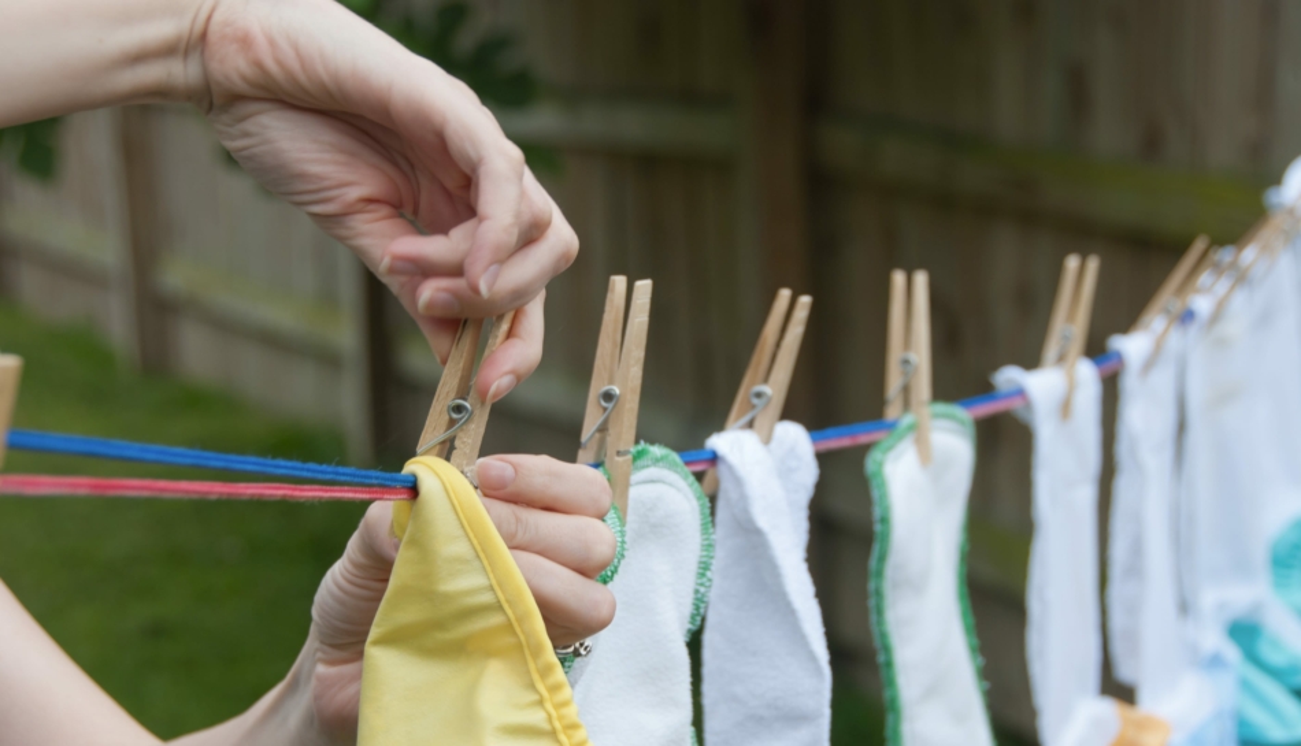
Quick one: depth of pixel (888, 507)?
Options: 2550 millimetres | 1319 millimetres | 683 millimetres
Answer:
683 millimetres
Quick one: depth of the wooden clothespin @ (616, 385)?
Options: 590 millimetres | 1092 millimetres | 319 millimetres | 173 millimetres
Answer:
590 millimetres
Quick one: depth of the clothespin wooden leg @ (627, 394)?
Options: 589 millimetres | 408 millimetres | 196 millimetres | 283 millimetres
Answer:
589 millimetres
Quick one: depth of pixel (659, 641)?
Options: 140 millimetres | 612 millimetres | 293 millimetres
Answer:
612 millimetres
